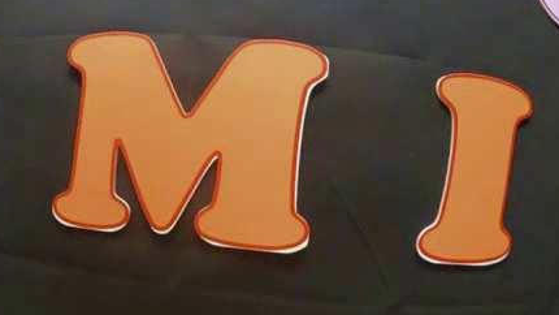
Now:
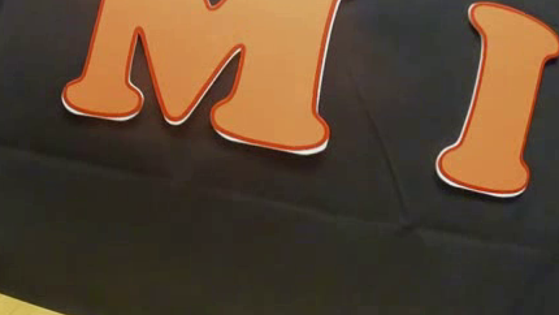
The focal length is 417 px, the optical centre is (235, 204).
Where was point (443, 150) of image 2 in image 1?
[423, 230]
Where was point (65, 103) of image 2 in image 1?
[56, 215]
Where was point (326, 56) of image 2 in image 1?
[300, 155]
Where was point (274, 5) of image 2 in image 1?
[246, 108]
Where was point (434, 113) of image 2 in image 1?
[411, 196]
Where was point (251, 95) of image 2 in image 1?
[231, 201]
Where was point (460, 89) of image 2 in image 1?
[435, 167]
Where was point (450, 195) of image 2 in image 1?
[433, 272]
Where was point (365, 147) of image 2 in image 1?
[346, 238]
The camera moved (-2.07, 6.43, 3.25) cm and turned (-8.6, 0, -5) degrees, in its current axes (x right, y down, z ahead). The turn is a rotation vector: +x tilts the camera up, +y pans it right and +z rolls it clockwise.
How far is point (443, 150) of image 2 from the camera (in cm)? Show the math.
Same point in image 1: (423, 230)
Lens distortion: too large to triangulate
Estimated depth ≈ 49.8 cm
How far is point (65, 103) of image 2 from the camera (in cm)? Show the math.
Same point in image 1: (56, 215)
Lens distortion: too large to triangulate
Estimated depth ≈ 53.4 cm
